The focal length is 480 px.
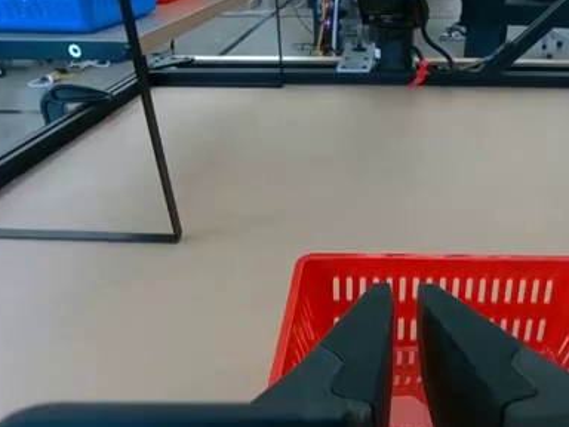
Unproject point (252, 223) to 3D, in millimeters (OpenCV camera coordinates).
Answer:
(-25, 8, 413)

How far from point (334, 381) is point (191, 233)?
35.5 centimetres

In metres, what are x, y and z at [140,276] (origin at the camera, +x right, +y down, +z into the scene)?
(-0.101, 0.045, 0.364)

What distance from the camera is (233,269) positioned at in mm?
362

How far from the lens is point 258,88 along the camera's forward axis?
0.746 metres

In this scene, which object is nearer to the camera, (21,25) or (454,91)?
(21,25)

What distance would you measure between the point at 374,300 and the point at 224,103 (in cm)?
62.8

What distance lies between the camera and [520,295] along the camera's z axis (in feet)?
0.790

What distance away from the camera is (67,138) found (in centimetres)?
60.5

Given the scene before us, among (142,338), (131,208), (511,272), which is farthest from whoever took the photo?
(131,208)

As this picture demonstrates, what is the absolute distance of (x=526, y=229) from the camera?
0.373m

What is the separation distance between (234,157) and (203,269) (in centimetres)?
19.4

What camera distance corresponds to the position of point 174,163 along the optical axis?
1.733 feet

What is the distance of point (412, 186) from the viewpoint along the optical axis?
17.71 inches

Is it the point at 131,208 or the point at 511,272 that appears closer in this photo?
the point at 511,272

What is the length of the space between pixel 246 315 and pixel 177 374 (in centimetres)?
5.7

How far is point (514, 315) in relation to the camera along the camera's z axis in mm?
245

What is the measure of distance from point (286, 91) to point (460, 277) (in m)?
0.531

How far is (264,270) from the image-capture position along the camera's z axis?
35.7 centimetres

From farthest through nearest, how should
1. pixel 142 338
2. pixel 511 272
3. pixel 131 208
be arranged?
pixel 131 208 > pixel 142 338 > pixel 511 272

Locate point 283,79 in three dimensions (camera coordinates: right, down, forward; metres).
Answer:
(0.002, -0.205, 0.747)

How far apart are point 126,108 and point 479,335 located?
683 millimetres
